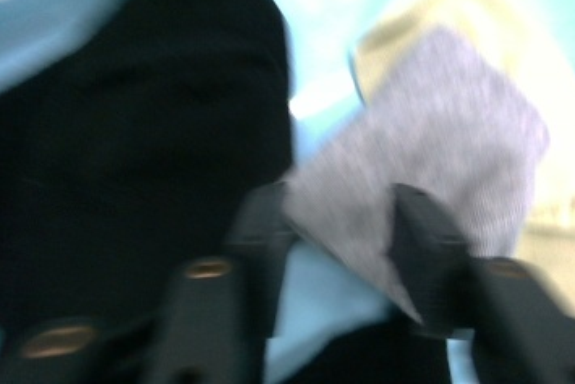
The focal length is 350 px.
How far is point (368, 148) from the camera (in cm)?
9.4
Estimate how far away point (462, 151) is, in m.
0.09
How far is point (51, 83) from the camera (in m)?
0.10
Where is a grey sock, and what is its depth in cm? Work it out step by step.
Position in the image: (438, 157)
Edges: (350, 266), (518, 89)
Size in the image = sqrt((518 - 350)**2 + (266 - 89)**2) = 244 px
Real size ~ 6.7 cm
Depth = focal length * real size / size in the image = 350 * 6.7 / 244 = 9.6 cm
